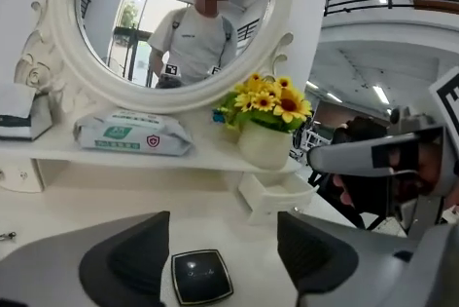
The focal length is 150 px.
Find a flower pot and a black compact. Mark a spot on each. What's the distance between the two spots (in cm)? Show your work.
Flower pot: at (263, 147), depth ~ 27.4 cm
Black compact: at (200, 276), depth ~ 13.5 cm
Gap in the image plane ~ 17.7 cm
Depth gap = 27.4 - 13.5 = 13.9 cm
Straight-line distance = sqrt(gap in the image plane**2 + depth gap**2) = sqrt(17.7**2 + 13.9**2) = 22.5 cm
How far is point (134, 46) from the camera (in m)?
0.248
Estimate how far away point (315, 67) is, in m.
3.511
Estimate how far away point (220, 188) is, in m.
0.333
